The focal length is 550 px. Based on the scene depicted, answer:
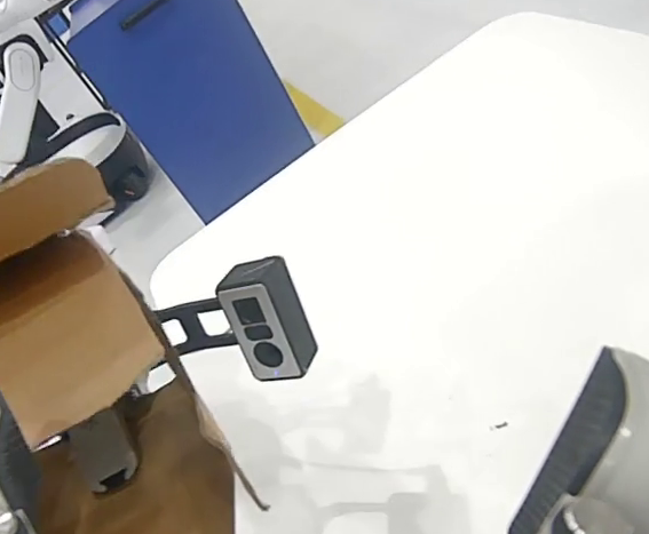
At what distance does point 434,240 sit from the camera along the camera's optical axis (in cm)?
53.7

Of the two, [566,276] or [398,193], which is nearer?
[566,276]

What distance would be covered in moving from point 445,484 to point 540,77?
47.7 centimetres

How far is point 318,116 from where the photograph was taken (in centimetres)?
248.6

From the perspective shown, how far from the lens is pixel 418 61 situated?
2.433 metres

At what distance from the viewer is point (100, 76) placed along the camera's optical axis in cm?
139.5

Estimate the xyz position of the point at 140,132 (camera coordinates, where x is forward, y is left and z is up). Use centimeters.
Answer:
(149.8, 48.5, 36.7)

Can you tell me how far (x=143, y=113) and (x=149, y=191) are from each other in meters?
1.290

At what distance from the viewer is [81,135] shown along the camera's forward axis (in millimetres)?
2562

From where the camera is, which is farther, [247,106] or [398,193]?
[247,106]

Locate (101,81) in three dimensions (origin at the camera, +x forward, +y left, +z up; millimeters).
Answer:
(1400, 552, 471)

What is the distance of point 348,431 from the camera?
1.389ft

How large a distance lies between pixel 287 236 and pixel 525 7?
212.6 centimetres

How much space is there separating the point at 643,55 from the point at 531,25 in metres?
0.169

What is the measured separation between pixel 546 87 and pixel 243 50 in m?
1.033

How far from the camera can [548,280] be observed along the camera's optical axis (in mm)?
453

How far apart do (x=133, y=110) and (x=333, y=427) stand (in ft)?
4.165

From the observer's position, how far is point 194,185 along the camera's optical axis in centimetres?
164.0

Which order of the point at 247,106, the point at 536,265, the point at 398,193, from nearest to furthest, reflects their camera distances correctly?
the point at 536,265, the point at 398,193, the point at 247,106

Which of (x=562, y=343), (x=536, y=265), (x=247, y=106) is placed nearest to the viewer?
(x=562, y=343)

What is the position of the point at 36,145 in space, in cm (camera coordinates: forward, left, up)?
(256.8, 135.2, 59.2)

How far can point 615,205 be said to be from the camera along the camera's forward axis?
482mm
